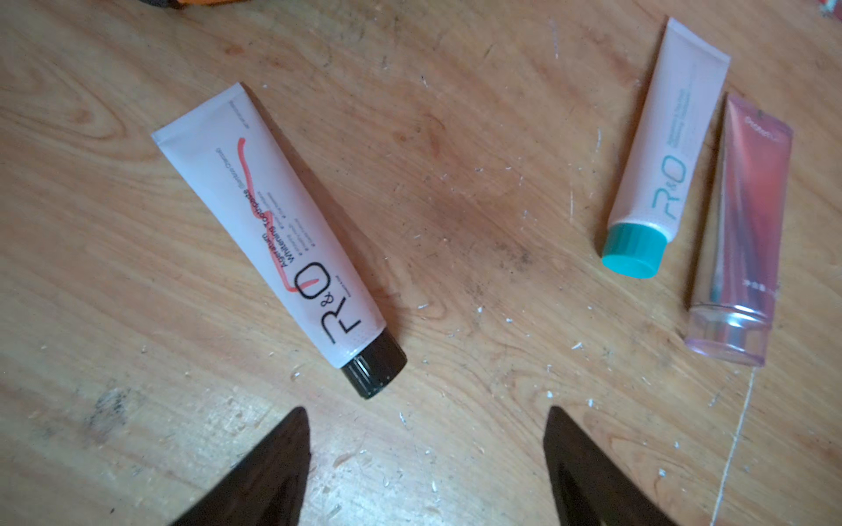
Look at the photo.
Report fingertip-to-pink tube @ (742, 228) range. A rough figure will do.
~22 centimeters
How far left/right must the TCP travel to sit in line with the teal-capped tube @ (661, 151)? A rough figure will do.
14 centimeters right
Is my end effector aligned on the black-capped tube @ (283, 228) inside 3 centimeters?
no
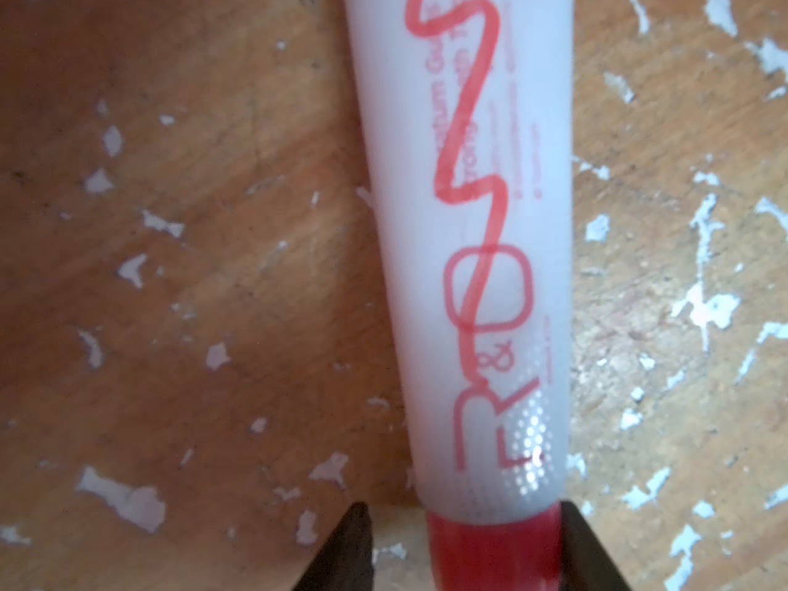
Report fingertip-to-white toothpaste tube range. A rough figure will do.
~7 centimeters
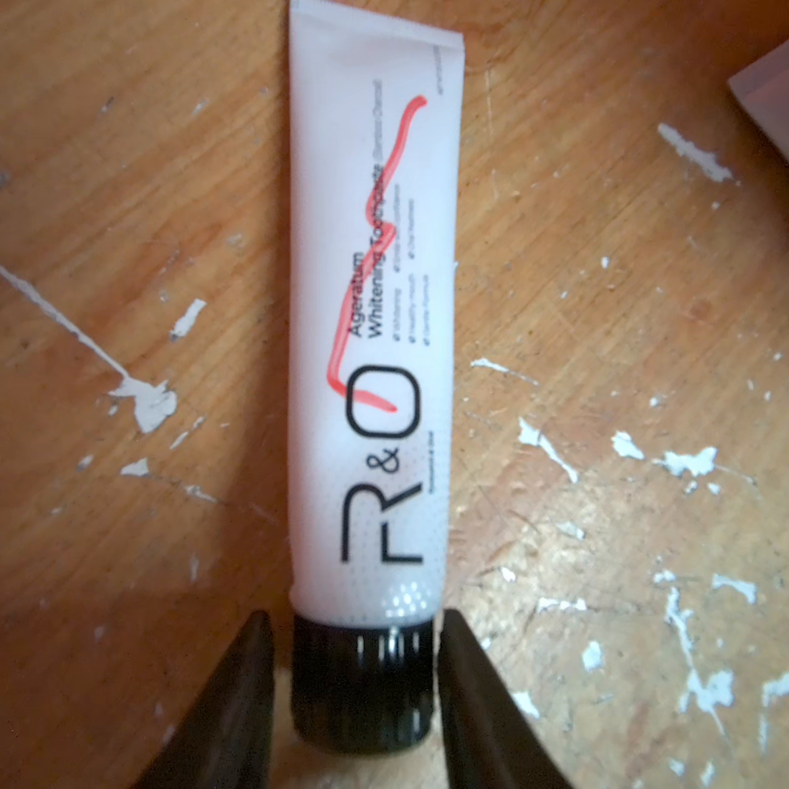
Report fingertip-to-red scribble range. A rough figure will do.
~8 centimeters
